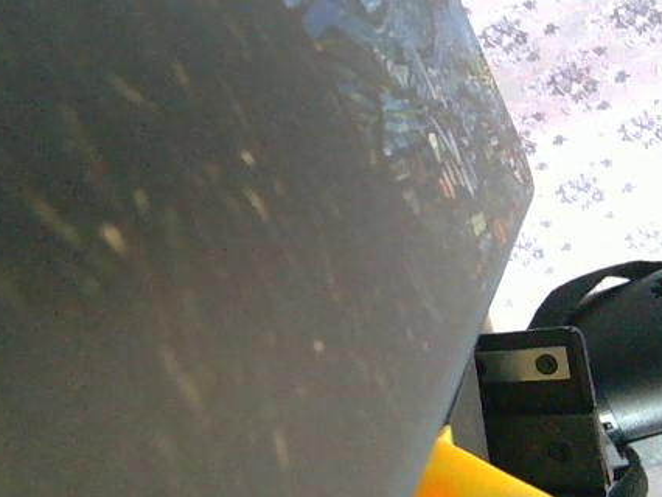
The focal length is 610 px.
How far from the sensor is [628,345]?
0.763 feet

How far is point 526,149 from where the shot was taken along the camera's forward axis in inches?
26.22

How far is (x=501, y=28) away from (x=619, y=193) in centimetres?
21.5

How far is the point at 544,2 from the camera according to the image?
632 millimetres

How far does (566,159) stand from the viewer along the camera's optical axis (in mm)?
663

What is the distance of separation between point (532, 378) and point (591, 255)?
1.796ft

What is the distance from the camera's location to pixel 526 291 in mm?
697

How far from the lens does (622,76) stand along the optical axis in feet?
2.100

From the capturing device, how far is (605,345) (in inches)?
9.29

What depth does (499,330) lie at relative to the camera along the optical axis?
2.371ft

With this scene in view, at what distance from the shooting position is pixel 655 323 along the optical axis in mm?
231

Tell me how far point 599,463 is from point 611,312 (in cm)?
8.5

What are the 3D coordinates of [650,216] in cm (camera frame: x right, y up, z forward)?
(33.6, 3.5, 66.7)

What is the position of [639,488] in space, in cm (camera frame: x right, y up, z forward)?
(12.6, -9.8, 26.4)

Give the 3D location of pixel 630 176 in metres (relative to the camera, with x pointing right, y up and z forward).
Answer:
(0.314, 0.077, 0.660)
